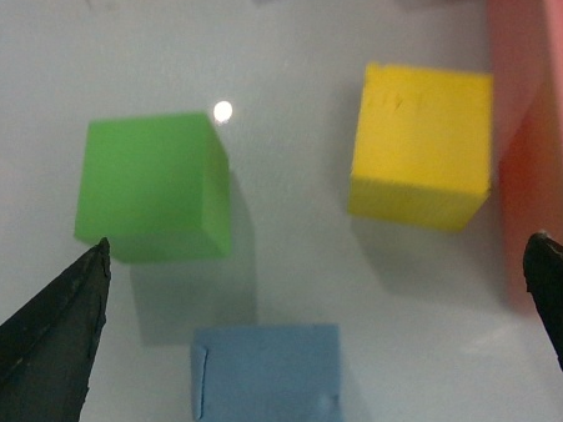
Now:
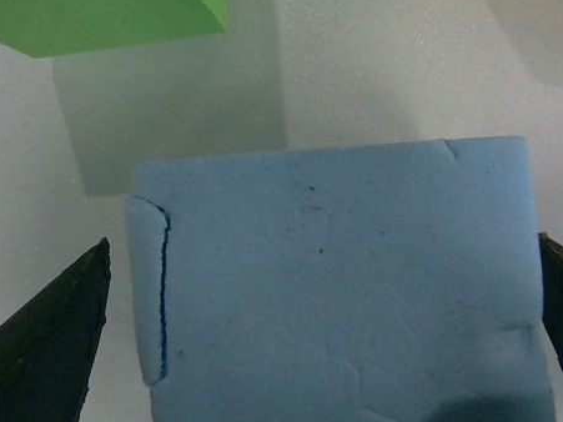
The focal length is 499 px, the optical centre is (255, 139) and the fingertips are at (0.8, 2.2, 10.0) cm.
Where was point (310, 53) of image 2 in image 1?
[271, 270]
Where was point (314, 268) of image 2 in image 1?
[261, 372]
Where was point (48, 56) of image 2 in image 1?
[129, 263]
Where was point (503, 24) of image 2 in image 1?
[370, 261]
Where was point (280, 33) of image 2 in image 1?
[256, 257]
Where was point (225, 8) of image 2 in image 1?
[229, 247]
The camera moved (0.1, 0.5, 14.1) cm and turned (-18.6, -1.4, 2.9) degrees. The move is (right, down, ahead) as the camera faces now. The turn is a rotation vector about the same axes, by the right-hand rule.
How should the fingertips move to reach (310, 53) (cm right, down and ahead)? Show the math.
In image 1: (271, 270)
Lens distortion: small
With the camera's turn undone = (271, 270) rotated by (18.6, 1.4, -2.9) degrees = (285, 104)
Parallax in y = 104 - 53 = 51 px
Pixels from centre = 104 - 139 = -35 px
Depth = (focal length * move down - pixels from centre * move ahead) / parallax = (499 * 0.5 - (-35) * 14.1) / 51 = (249.5 - (-493.5)) / 51 = 743 / 51 = 14.6 cm
Right of the camera = (x - centre x) * depth / focal length = (310 - 255) * 14.6 / 499 = 1.6 cm
Down from the camera = (y - centre y) * depth / focal length = (53 - 139) * 14.6 / 499 = -2.5 cm
Offset = (right, down, depth) - fingertips = (1.6, -2.5, 14.6) - (0.8, 2.2, 10.0) = (0.8, -4.7, 4.6) cm
Between the fingers? no
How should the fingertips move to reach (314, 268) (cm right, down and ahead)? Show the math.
In image 1: (261, 372)
Lens distortion: small
With the camera's turn undone = (261, 372) rotated by (18.6, 1.4, -2.9) degrees = (279, 195)
Parallax in y = 195 - 268 = -73 px
Pixels from centre = 195 - 139 = 56 px
Depth = (focal length * move down - pixels from centre * move ahead) / parallax = (499 * 0.5 - 56 * 14.1) / (-73) = (249.5 - 789.6) / (-73) = -540.1 / (-73) = 7.4 cm
Right of the camera = (x - centre x) * depth / focal length = (314 - 255) * 7.4 / 499 = 0.9 cm
Down from the camera = (y - centre y) * depth / focal length = (268 - 139) * 7.4 / 499 = 1.9 cm
Offset = (right, down, depth) - fingertips = (0.9, 1.9, 7.4) - (0.8, 2.2, 10.0) = (0.1, -0.3, -2.6) cm
Between the fingers? maybe
